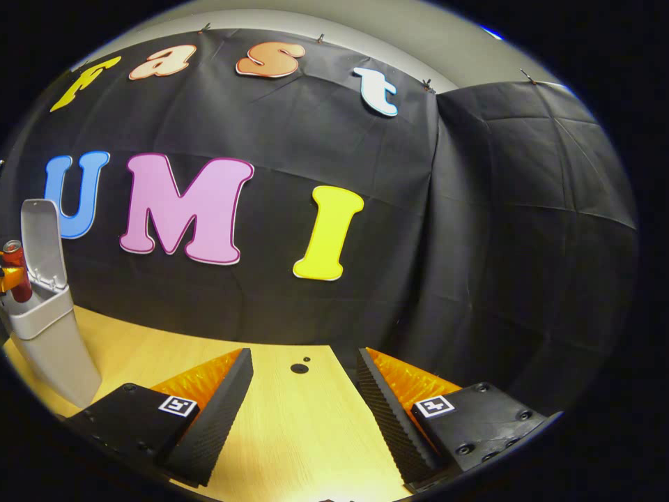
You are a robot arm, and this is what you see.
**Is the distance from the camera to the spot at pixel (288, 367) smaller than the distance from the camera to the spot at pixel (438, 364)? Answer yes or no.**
yes

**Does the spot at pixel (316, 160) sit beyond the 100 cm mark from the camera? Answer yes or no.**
no

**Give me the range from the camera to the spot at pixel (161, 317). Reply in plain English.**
It's roughly 51.5 cm from the lens.

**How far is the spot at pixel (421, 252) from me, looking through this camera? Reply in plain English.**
It's 86.1 cm away.

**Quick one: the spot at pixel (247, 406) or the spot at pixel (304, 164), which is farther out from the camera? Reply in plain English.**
That would be the spot at pixel (304, 164).

